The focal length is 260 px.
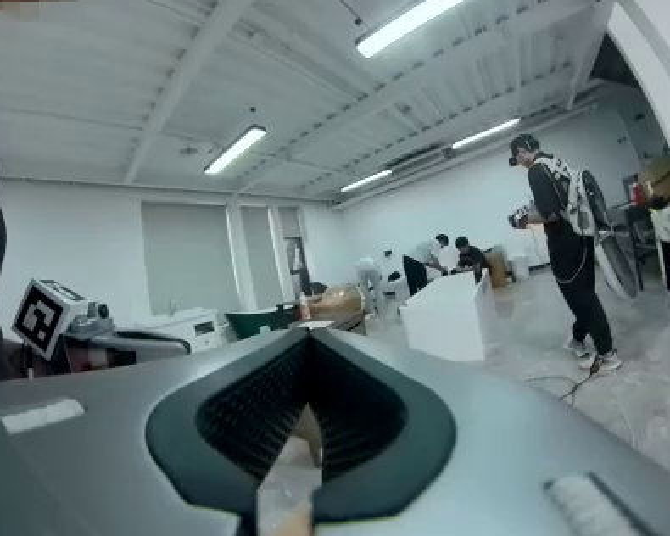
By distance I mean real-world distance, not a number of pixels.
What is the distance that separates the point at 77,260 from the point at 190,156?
206.7 centimetres

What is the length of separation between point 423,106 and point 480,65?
3.032ft

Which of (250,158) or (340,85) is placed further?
(250,158)

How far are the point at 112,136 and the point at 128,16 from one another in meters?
1.390

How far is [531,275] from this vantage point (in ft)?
12.889

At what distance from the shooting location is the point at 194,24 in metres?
1.039

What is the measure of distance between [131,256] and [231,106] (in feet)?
8.485

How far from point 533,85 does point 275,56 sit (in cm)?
379.4

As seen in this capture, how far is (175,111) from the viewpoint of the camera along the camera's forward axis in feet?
5.912

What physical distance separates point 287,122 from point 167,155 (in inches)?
58.92

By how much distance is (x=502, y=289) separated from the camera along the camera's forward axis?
3.926 m

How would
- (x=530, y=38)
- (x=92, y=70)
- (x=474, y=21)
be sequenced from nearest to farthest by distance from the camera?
(x=92, y=70), (x=474, y=21), (x=530, y=38)

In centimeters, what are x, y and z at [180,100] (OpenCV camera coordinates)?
(-136.6, -141.1, 169.9)

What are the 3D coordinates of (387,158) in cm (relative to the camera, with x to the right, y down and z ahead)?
(95.1, -187.4, 417.3)

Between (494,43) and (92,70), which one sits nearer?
(92,70)

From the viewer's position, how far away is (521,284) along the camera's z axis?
3757mm

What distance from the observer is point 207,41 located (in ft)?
3.617

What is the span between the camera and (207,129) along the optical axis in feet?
7.352

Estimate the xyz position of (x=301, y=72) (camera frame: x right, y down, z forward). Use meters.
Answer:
(-0.281, -1.703, 1.816)

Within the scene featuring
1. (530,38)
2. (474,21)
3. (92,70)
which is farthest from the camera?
(530,38)

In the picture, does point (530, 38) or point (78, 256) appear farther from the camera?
point (78, 256)

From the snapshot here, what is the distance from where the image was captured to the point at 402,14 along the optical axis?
1.109 m

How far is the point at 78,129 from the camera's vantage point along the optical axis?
147.2 cm
